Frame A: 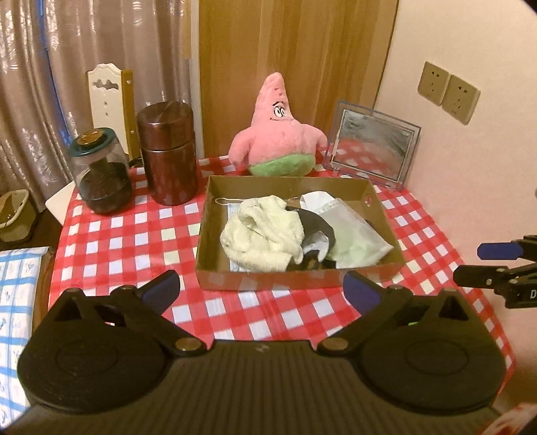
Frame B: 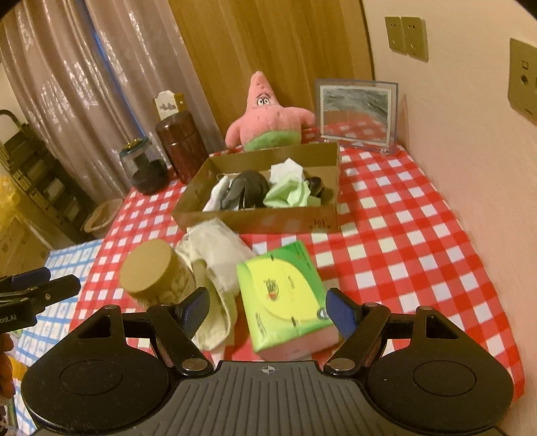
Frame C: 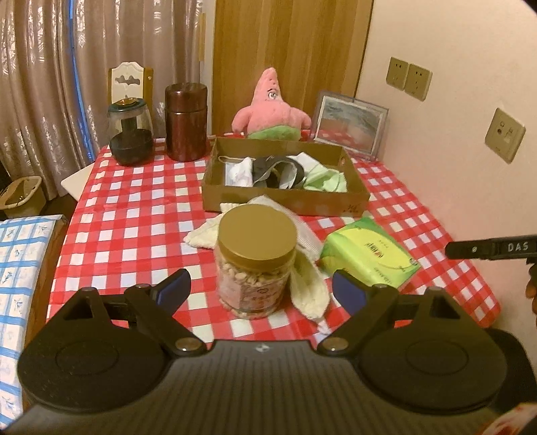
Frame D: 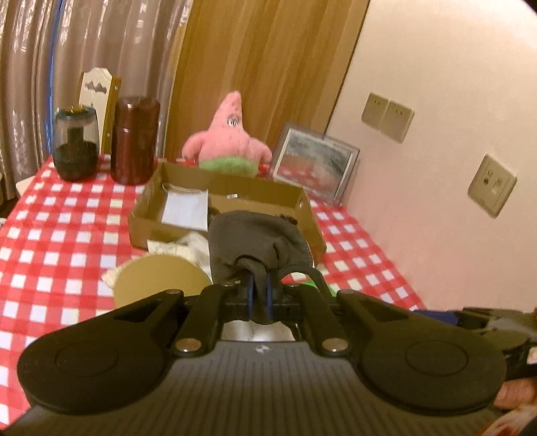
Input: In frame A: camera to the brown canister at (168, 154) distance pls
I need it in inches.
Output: ~16.6 inches
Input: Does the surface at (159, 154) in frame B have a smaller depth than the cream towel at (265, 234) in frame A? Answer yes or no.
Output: no
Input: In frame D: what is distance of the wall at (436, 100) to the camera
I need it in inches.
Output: ~16.3 inches
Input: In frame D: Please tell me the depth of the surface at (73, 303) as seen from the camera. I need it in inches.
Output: ~10.3 inches
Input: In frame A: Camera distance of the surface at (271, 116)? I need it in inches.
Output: ~19.8 inches
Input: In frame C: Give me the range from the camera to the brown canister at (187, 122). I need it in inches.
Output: ~22.2 inches
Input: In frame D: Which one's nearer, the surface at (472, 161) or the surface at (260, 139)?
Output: the surface at (472, 161)
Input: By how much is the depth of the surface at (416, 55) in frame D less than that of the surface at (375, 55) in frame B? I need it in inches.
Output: 3.7 inches
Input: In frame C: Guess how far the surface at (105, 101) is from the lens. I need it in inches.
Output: ~48.9 inches
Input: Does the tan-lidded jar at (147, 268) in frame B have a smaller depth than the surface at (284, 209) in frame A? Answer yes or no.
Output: yes
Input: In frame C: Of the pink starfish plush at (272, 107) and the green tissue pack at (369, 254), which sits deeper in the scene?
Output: the pink starfish plush
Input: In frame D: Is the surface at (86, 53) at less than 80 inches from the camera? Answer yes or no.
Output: yes
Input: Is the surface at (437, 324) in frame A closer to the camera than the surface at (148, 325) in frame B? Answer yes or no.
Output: yes
